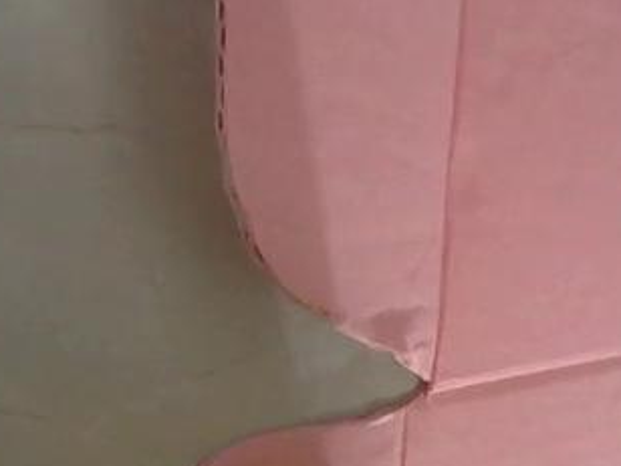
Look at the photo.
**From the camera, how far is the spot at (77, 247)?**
about 7.0cm

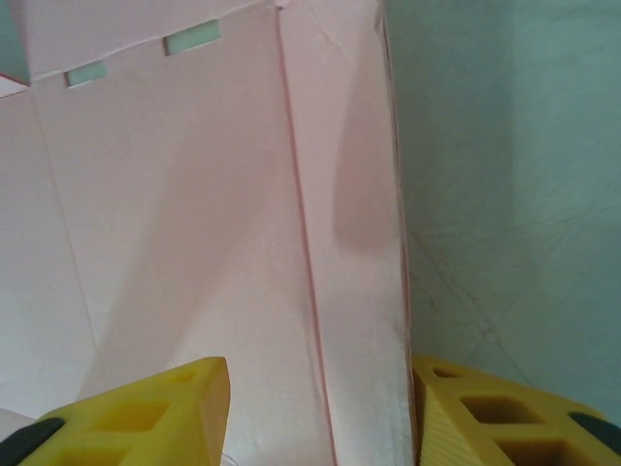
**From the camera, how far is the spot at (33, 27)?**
about 12.8cm

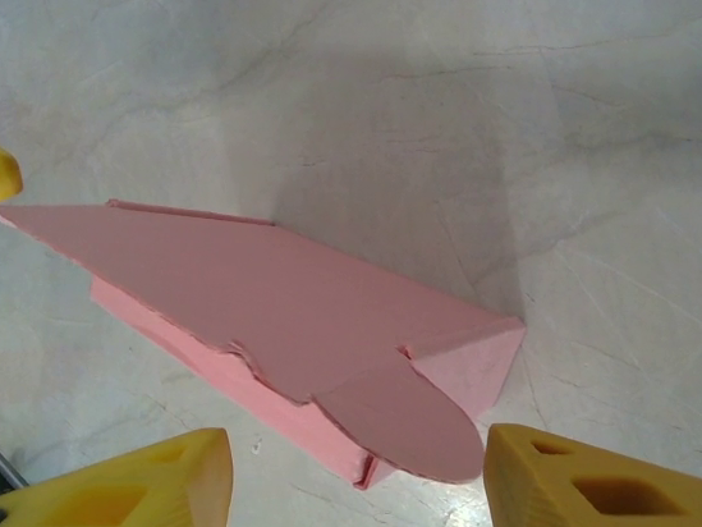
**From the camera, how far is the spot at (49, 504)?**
about 6.5cm

